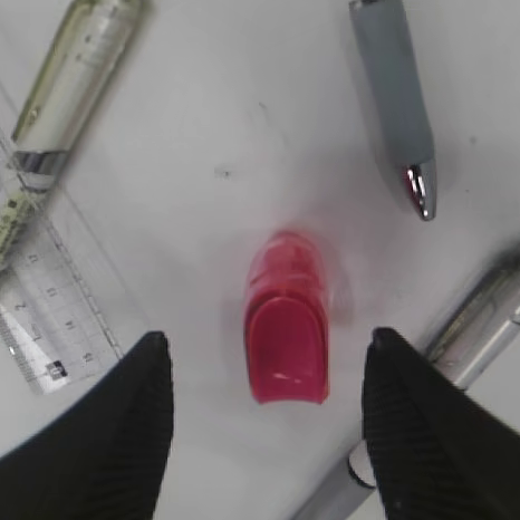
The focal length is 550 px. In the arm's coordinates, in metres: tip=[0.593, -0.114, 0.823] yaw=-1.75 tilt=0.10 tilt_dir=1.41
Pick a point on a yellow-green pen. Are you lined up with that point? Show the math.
Yellow-green pen: at (68, 85)
Spot straight below the gripper: (264, 342)
Error right in the picture: about -0.051 m
Error up in the picture: about 0.050 m
Picture right, in the arm's axes = (cos(yaw), sin(yaw)) = (cos(-1.75), sin(-1.75)) = (-0.178, -0.984)
Picture up, in the arm's axes = (-sin(yaw), cos(yaw)) = (0.984, -0.178)
Move = error right * picture right + error up * picture up = -0.051 * (-0.178, -0.984) + 0.050 * (0.984, -0.178) = (0.058, 0.041) m
New position = tip + move = (0.593, -0.114) + (0.058, 0.041) = (0.651, -0.073) m
Distance to move = sqrt(0.058^2 + 0.041^2) = 0.071 m
Lined up (within 0.02 m)? 0.071 >= 0.02, so no
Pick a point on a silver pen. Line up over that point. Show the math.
Silver pen: at (502, 298)
Spot straight below the gripper: (264, 342)
Error right in the picture: about 0.060 m
Error up in the picture: about -0.002 m
Picture right, in the arm's axes = (cos(yaw), sin(yaw)) = (cos(-1.75), sin(-1.75)) = (-0.178, -0.984)
Picture up, in the arm's axes = (-sin(yaw), cos(yaw)) = (0.984, -0.178)
Move = error right * picture right + error up * picture up = 0.060 * (-0.178, -0.984) + (-0.002) * (0.984, -0.178) = (-0.013, -0.059) m
New position = tip + move = (0.593, -0.114) + (-0.013, -0.059) = (0.580, -0.173) m
Distance to move = sqrt((-0.013)^2 + (-0.059)^2) = 0.060 m
Lined up already (within 0.02 m)? 0.060 >= 0.02, so no
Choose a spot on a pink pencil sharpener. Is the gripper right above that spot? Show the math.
Pink pencil sharpener: at (289, 320)
Spot straight below the gripper: (264, 342)
Error right in the picture: about 0.005 m
Error up in the picture: about 0.006 m
Picture right, in the arm's axes = (cos(yaw), sin(yaw)) = (cos(-1.75), sin(-1.75)) = (-0.178, -0.984)
Picture up, in the arm's axes = (-sin(yaw), cos(yaw)) = (0.984, -0.178)
Move = error right * picture right + error up * picture up = 0.005 * (-0.178, -0.984) + 0.006 * (0.984, -0.178) = (0.005, -0.006) m
New position = tip + move = (0.593, -0.114) + (0.005, -0.006) = (0.598, -0.120) m
Distance to move = sqrt(0.005^2 + (-0.006)^2) = 0.008 m
Lined up (within 0.02 m)? 0.008 < 0.02, so yes
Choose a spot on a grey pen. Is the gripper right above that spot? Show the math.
Grey pen: at (396, 85)
Spot straight below the gripper: (264, 342)
Error right in the picture: about 0.028 m
Error up in the picture: about 0.051 m
Picture right, in the arm's axes = (cos(yaw), sin(yaw)) = (cos(-1.75), sin(-1.75)) = (-0.178, -0.984)
Picture up, in the arm's axes = (-sin(yaw), cos(yaw)) = (0.984, -0.178)
Move = error right * picture right + error up * picture up = 0.028 * (-0.178, -0.984) + 0.051 * (0.984, -0.178) = (0.045, -0.037) m
New position = tip + move = (0.593, -0.114) + (0.045, -0.037) = (0.638, -0.151) m
Distance to move = sqrt(0.045^2 + (-0.037)^2) = 0.058 m
Lined up (within 0.02 m)? 0.058 >= 0.02, so no
